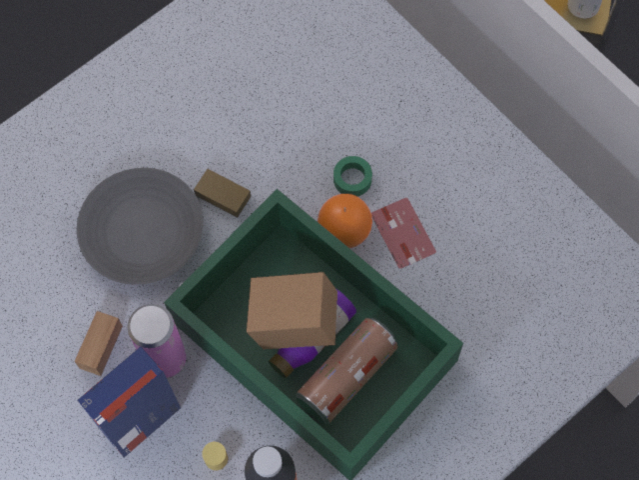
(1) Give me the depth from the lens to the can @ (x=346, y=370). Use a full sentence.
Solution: The camera depth at the can @ (x=346, y=370) is 1.45 m.
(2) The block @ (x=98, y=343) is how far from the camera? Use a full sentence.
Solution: From the viewpoint of this photo, the block @ (x=98, y=343) is 1.49 m away.
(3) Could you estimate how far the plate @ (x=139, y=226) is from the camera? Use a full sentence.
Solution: From the viewpoint of this photo, the plate @ (x=139, y=226) is 1.58 m away.
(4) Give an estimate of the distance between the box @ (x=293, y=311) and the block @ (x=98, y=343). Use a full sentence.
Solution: The direct distance between the box @ (x=293, y=311) and the block @ (x=98, y=343) works out to 0.25 m.
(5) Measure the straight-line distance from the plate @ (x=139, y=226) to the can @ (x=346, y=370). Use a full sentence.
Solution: The plate @ (x=139, y=226) and the can @ (x=346, y=370) sit about 0.34 m from each other.
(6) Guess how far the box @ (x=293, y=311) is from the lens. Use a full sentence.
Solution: Measured from the camera, the box @ (x=293, y=311) is 1.42 m away.
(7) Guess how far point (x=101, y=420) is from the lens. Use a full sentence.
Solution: The distance between the lens and point (x=101, y=420) is 1.32 m.
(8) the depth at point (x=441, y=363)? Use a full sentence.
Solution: In this image, the depth of point (x=441, y=363) is roughly 1.43 m.
